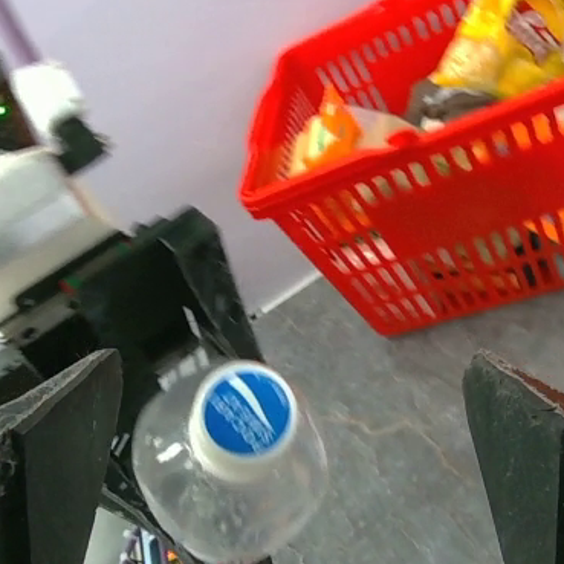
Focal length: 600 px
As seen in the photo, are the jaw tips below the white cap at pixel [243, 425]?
No.
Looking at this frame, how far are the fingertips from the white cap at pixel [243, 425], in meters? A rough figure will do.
0.03 meters.
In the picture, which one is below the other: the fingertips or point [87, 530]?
Point [87, 530].
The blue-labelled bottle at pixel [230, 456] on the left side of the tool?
Yes.
